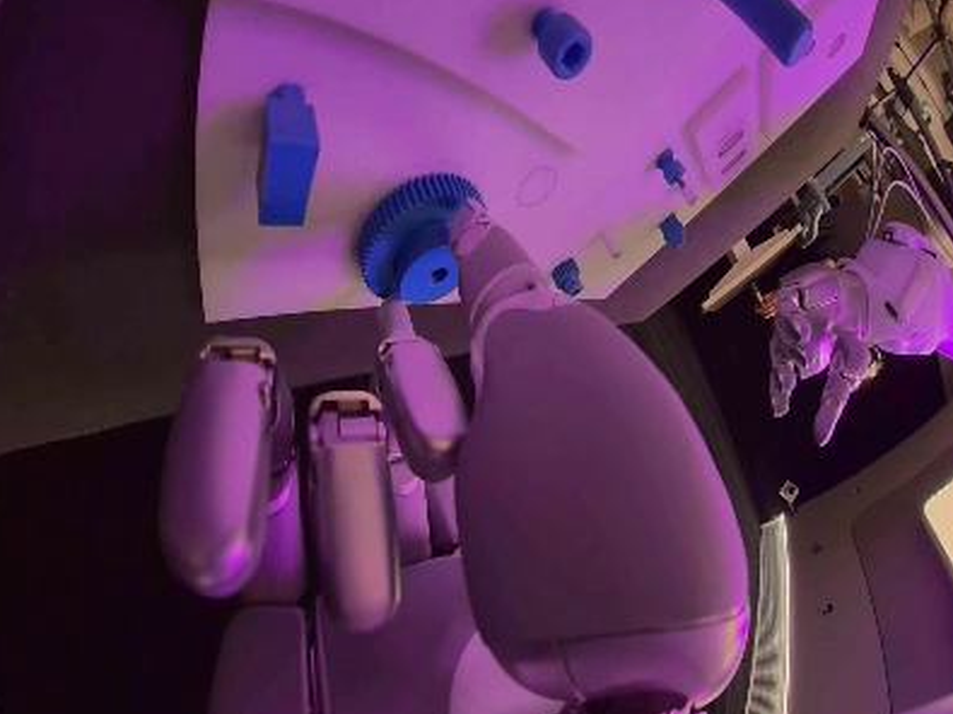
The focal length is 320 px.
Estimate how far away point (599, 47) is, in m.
0.085
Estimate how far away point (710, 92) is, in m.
0.135
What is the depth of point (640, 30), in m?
0.083
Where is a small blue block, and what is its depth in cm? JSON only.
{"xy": [290, 145], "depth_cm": 5.7}
